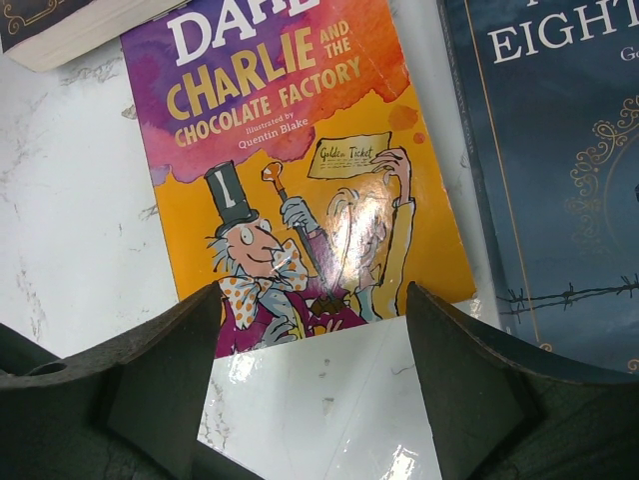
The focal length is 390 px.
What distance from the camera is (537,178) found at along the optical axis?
0.150 m

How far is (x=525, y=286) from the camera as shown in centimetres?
15.0

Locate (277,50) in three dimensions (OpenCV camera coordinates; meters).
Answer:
(-0.018, -0.086, 0.176)

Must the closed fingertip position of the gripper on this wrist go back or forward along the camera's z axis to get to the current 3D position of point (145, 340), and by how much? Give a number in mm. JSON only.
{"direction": "back", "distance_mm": 57}

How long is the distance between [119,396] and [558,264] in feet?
0.492

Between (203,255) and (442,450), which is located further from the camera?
(203,255)

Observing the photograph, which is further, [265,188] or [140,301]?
[140,301]

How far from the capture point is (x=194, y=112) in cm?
18.5

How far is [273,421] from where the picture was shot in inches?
7.37

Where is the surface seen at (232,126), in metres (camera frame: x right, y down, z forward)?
(-0.040, -0.053, 0.180)

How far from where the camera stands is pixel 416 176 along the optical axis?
15.6 cm

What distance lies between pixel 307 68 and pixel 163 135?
0.077 metres

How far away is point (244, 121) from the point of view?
0.179m

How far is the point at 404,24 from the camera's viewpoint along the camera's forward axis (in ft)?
0.590

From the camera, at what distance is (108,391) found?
70 mm

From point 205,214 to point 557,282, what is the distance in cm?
15.0

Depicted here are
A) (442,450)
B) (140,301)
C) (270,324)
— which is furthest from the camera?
(140,301)

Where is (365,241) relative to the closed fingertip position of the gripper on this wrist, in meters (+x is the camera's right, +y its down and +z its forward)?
(0.022, -0.021, 0.012)

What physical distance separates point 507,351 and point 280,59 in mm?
151

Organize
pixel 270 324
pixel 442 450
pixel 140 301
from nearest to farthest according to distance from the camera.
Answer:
1. pixel 442 450
2. pixel 270 324
3. pixel 140 301

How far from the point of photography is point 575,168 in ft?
0.481

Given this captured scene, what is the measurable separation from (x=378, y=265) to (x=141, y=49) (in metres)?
0.158

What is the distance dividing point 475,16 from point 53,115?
226 mm

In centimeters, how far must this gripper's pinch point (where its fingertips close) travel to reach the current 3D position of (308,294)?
1.9

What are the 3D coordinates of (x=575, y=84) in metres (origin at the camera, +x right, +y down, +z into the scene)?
(0.098, -0.060, 0.147)

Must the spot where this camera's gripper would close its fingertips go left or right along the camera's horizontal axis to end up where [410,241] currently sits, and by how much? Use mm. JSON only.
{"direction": "right", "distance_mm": 39}
